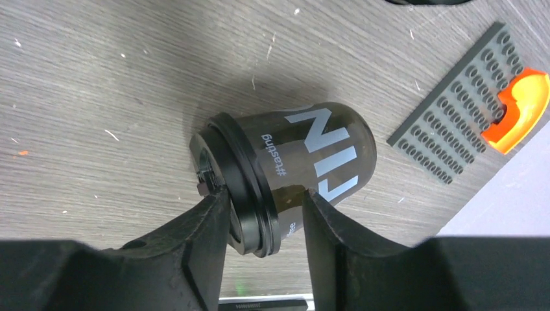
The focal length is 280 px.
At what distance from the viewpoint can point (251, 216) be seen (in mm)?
137

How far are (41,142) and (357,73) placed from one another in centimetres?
21.3

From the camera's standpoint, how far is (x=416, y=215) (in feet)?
1.209

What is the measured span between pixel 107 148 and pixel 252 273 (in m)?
0.212

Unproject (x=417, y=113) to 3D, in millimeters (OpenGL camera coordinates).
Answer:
(132, 41, -252)

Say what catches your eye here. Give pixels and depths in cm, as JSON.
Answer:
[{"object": "grey stud plate", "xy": [454, 139], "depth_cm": 28.4}, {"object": "black takeout coffee cup", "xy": [311, 155], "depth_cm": 15.5}]

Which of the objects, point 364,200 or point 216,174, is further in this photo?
point 364,200

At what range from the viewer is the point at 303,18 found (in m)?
0.173

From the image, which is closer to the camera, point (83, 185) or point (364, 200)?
point (83, 185)

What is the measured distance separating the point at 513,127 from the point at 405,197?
0.126 metres

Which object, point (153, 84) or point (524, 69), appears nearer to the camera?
point (153, 84)

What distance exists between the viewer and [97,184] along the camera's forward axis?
0.625ft

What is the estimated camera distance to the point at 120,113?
0.169 meters

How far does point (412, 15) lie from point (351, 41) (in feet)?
0.165

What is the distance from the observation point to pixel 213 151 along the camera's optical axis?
0.456ft

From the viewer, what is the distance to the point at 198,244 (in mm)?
84

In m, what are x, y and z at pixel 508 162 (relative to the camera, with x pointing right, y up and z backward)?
(0.321, -0.004, -0.376)

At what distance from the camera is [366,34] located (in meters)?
0.194
